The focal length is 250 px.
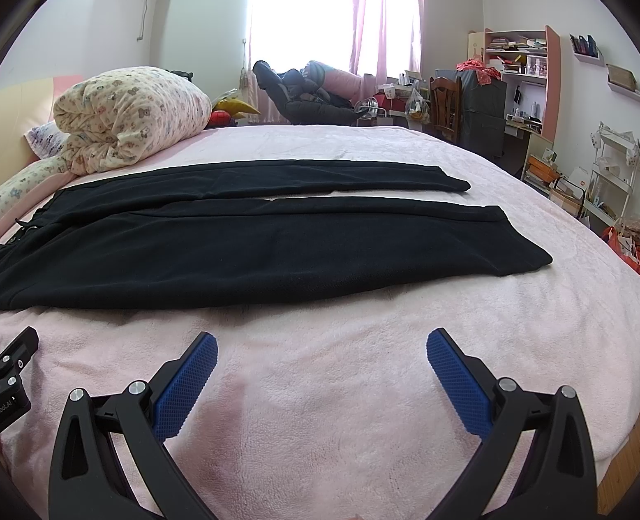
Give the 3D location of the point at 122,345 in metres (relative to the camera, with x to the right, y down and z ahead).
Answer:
(-0.120, 0.052, 0.112)

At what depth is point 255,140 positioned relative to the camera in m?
0.705

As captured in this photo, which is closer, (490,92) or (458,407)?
(458,407)

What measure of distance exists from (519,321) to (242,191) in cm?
32.3

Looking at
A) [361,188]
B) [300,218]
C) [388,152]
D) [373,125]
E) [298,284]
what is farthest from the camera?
[373,125]

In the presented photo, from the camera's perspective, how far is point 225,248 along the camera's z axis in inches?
7.91

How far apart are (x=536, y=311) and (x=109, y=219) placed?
1.450ft

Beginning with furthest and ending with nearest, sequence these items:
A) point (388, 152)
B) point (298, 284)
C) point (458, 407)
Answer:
point (388, 152), point (298, 284), point (458, 407)

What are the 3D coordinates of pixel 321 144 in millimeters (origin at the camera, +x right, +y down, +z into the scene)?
(4, -317, 648)

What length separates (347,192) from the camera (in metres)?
0.342

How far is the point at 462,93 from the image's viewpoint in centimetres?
128.4

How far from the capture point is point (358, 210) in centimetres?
27.0

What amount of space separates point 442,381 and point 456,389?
0.044 ft

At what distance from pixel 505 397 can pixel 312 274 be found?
135 mm

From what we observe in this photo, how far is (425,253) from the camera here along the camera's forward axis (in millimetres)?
199

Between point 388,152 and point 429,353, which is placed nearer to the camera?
point 429,353

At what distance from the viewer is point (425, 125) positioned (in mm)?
1808

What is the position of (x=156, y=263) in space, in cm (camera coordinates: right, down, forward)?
(-13.4, 0.3, 17.7)

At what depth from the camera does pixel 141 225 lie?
0.225 metres

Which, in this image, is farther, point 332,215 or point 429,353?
point 332,215

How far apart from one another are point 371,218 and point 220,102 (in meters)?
1.772

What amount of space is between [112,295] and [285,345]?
0.427 ft

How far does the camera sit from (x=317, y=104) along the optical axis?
137.5 cm
